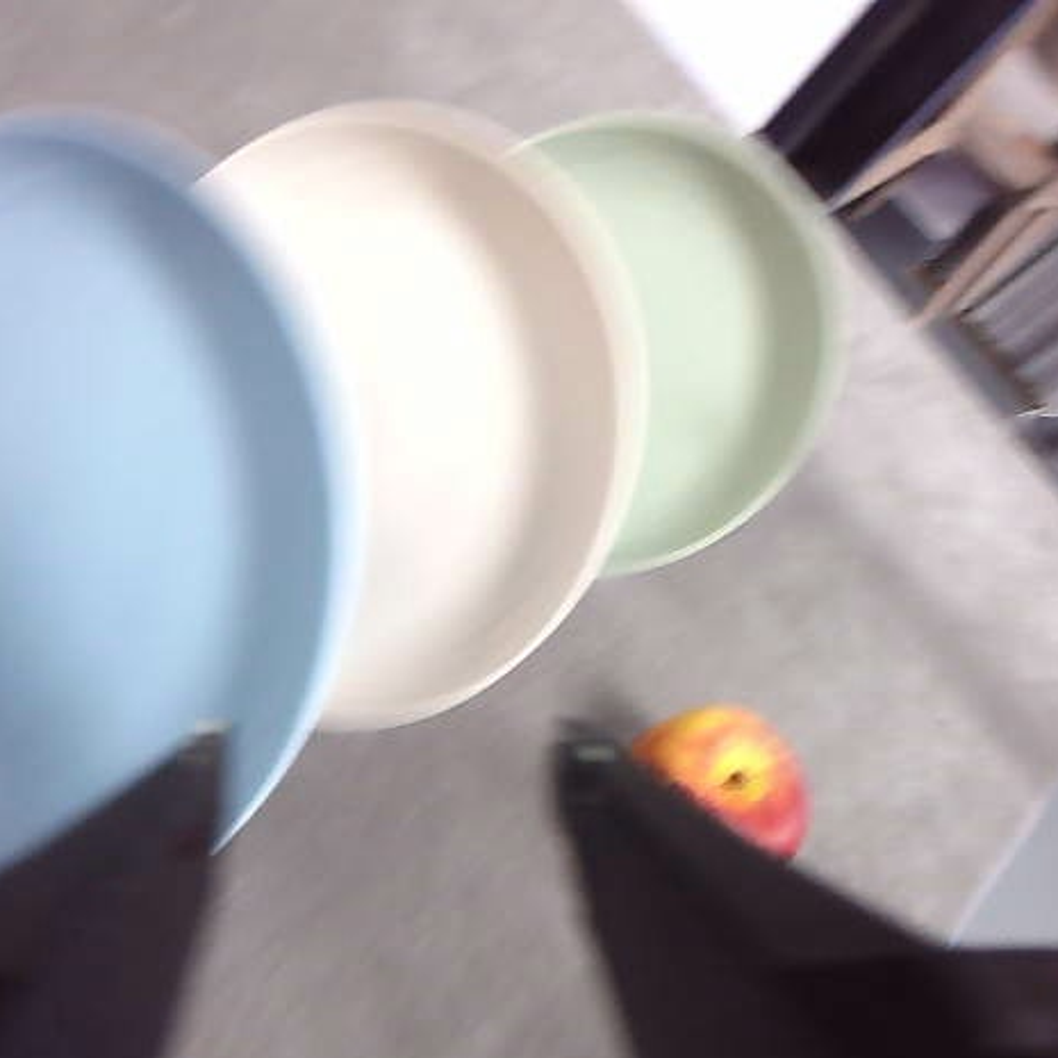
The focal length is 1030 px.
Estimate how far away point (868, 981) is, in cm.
6.5
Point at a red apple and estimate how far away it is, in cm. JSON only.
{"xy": [724, 772], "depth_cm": 40.5}
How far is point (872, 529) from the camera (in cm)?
68.4
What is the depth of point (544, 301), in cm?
33.0
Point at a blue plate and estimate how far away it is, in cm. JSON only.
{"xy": [39, 456], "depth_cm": 29.1}
